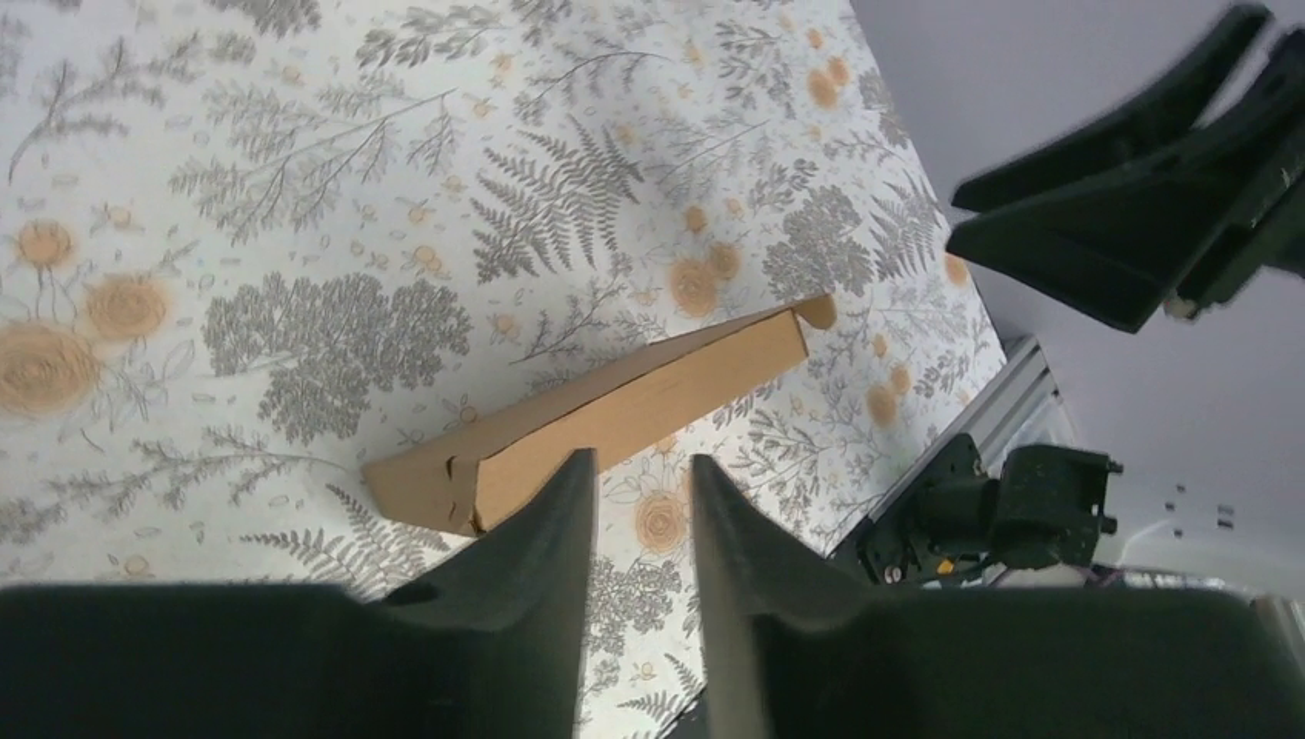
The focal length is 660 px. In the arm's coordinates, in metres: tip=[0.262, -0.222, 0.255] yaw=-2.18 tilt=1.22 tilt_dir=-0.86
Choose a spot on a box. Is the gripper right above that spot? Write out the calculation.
Box: at (463, 478)
Where the gripper would land: (438, 503)
Error right in the picture ≈ -0.005 m, ignoring height (the point only appears right of the landing spot because of the viewpoint)
Error up in the picture ≈ 0.006 m
Picture right, in the arm's axes = (cos(yaw), sin(yaw)) = (cos(-2.18), sin(-2.18)) = (-0.572, -0.820)
Picture up, in the arm's axes = (-sin(yaw), cos(yaw)) = (0.820, -0.572)
Move = error right * picture right + error up * picture up = -0.005 * (-0.572, -0.820) + 0.006 * (0.820, -0.572) = (0.008, 0.001) m
Goal = tip + move = (0.262, -0.222) + (0.008, 0.001) = (0.270, -0.221) m
Length of the move = sqrt(0.008^2 + 0.001^2) = 0.008 m
Lined up (within 0.02 m)? 0.008 < 0.02, so yes
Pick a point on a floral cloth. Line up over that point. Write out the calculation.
Floral cloth: at (368, 208)
Where the gripper would land: (438, 503)
Error right in the picture ≈ -0.029 m
Error up in the picture ≈ 0.167 m
Picture right, in the arm's axes = (cos(yaw), sin(yaw)) = (cos(-2.18), sin(-2.18)) = (-0.572, -0.820)
Picture up, in the arm's axes = (-sin(yaw), cos(yaw)) = (0.820, -0.572)
Move = error right * picture right + error up * picture up = -0.029 * (-0.572, -0.820) + 0.167 * (0.820, -0.572) = (0.154, -0.072) m
Goal = tip + move = (0.262, -0.222) + (0.154, -0.072) = (0.416, -0.294) m
Length of the move = sqrt(0.154^2 + (-0.072)^2) = 0.170 m
Lined up before the move (within 0.02 m)? 0.170 >= 0.02, so no
